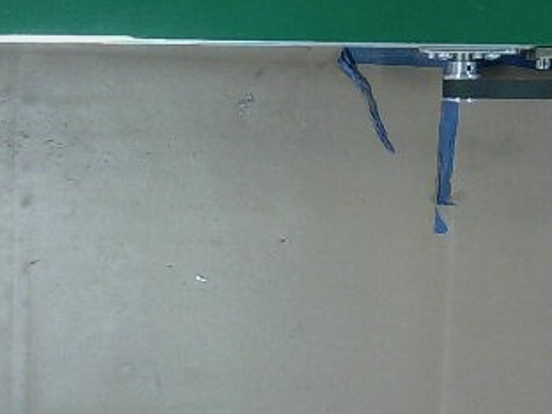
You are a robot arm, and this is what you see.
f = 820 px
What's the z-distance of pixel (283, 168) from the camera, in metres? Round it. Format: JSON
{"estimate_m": 0.48}
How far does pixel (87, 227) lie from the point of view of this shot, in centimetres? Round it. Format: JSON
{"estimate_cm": 50}
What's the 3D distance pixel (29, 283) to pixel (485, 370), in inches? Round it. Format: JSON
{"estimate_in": 11}
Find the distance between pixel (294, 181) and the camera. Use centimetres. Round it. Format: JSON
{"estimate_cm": 48}
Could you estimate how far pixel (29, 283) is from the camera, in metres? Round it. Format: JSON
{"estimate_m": 0.51}
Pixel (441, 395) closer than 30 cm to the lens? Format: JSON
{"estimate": false}
